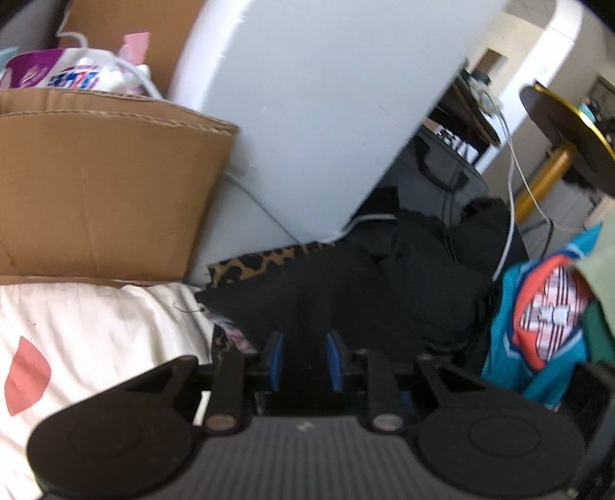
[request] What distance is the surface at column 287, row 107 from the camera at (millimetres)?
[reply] 223mm
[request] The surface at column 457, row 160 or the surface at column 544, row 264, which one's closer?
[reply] the surface at column 544, row 264
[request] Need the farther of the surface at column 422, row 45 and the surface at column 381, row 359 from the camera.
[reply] the surface at column 422, row 45
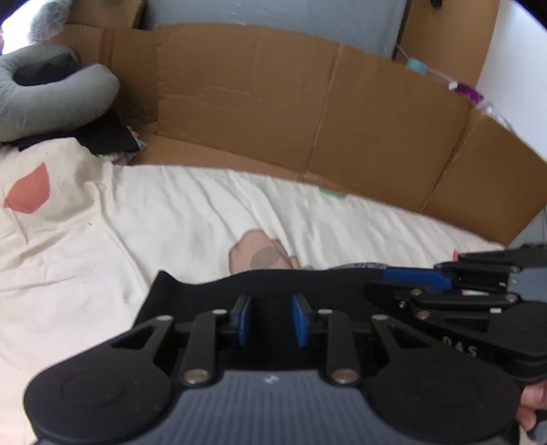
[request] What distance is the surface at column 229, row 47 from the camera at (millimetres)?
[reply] 283mm
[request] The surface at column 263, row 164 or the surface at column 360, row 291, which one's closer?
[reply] the surface at column 360, row 291
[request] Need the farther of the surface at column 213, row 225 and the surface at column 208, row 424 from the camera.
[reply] the surface at column 213, row 225
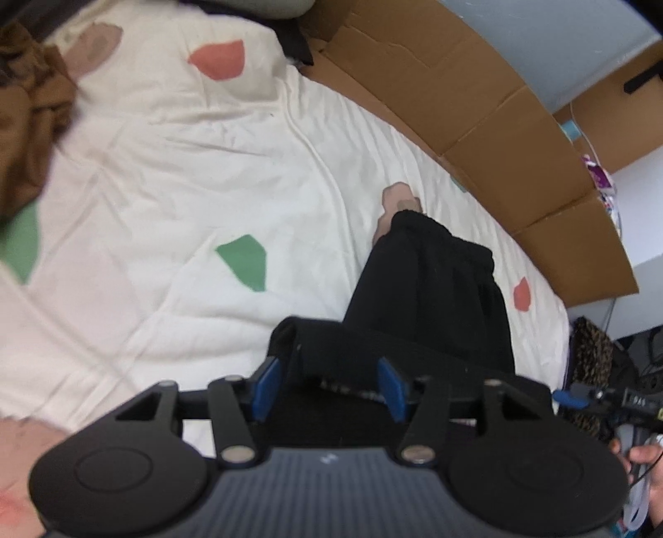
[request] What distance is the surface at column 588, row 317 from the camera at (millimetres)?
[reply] 527mm
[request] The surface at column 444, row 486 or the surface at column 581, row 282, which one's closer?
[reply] the surface at column 444, row 486
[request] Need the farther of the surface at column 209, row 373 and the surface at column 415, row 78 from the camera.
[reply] the surface at column 415, row 78
